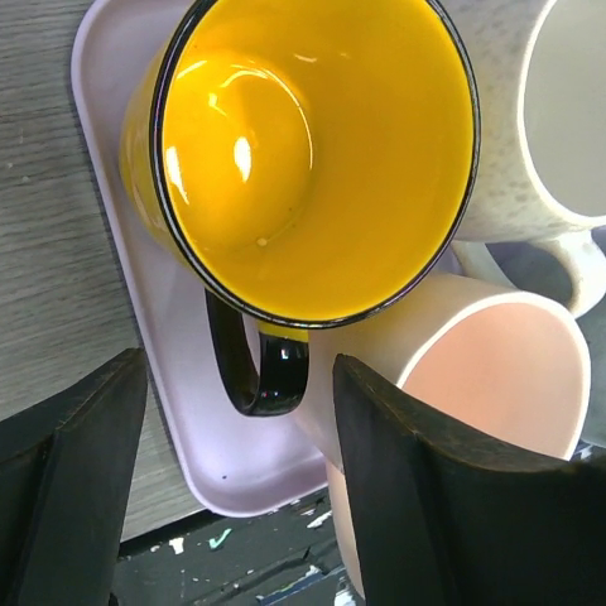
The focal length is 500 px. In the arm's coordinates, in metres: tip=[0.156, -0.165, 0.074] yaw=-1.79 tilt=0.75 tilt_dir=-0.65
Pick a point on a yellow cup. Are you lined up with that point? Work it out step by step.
Yellow cup: at (302, 138)
Spot straight below the gripper: (237, 361)
Error right in the picture ≈ 0.035 m
Error up in the picture ≈ 0.069 m
Picture right, in the arm's axes = (cos(yaw), sin(yaw)) = (cos(-1.79), sin(-1.79)) = (-0.217, -0.976)
Picture up, in the arm's axes = (-sin(yaw), cos(yaw)) = (0.976, -0.217)
Move = error right · picture right + error up · picture up = 0.035 · (-0.217, -0.976) + 0.069 · (0.976, -0.217) = (0.060, -0.049) m
New position = tip + move = (0.156, -0.165) + (0.060, -0.049) = (0.216, -0.214) m
Distance to move = √(0.060² + (-0.049)²) = 0.077 m
Lined up (within 0.02 m)? 0.077 ≥ 0.02, so no
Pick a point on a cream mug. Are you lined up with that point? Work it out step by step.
Cream mug: at (561, 63)
Spot straight below the gripper: (237, 361)
Error right in the picture ≈ 0.125 m
Error up in the picture ≈ 0.098 m
Picture right, in the arm's axes = (cos(yaw), sin(yaw)) = (cos(-1.79), sin(-1.79)) = (-0.217, -0.976)
Picture up, in the arm's axes = (-sin(yaw), cos(yaw)) = (0.976, -0.217)
Move = error right · picture right + error up · picture up = 0.125 · (-0.217, -0.976) + 0.098 · (0.976, -0.217) = (0.069, -0.143) m
New position = tip + move = (0.156, -0.165) + (0.069, -0.143) = (0.225, -0.308) m
Distance to move = √(0.069² + (-0.143)²) = 0.159 m
Lined up (within 0.02 m)? 0.159 ≥ 0.02, so no
